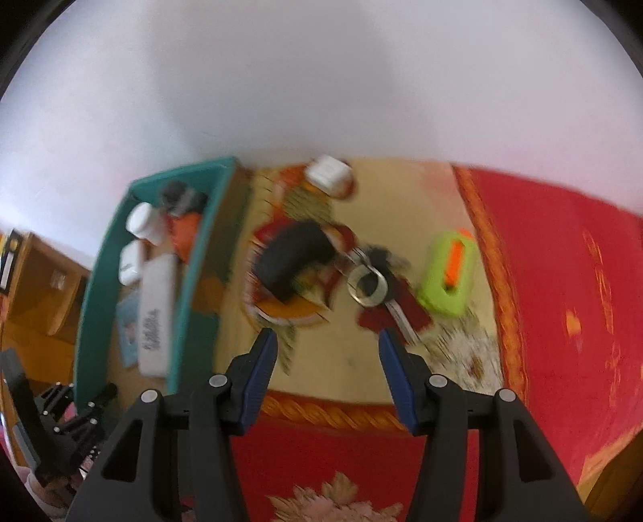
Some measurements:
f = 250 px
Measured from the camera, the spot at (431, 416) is 63 millimeters away.
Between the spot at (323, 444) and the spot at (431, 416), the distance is 126 millimeters.
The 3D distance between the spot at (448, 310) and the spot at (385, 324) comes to 49 millimeters.
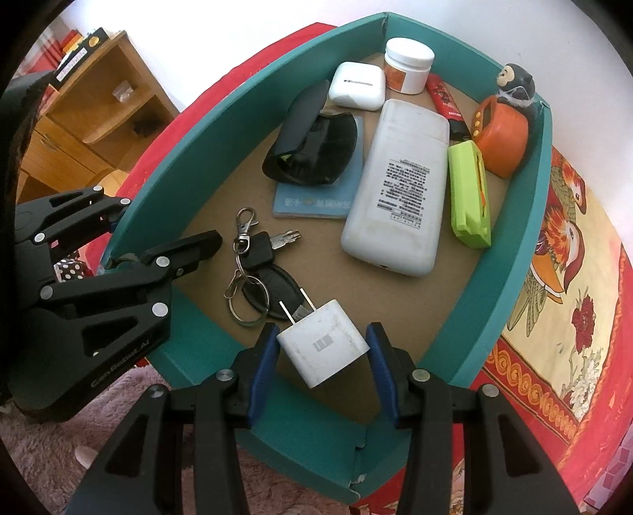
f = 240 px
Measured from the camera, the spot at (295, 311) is 130 millimeters away.
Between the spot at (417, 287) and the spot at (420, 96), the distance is 165 millimeters.
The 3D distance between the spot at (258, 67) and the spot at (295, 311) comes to 239 millimeters.
